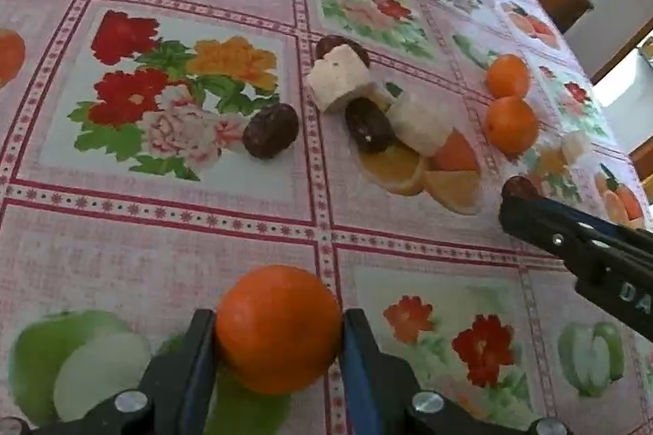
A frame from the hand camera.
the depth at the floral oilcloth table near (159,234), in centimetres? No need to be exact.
It's about 14 centimetres away.
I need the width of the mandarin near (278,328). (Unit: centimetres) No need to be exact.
Probably around 3 centimetres.
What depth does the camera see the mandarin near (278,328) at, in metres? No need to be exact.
Estimated at 0.10 metres.
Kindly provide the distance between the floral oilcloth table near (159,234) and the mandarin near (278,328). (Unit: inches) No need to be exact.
Close to 2 inches.
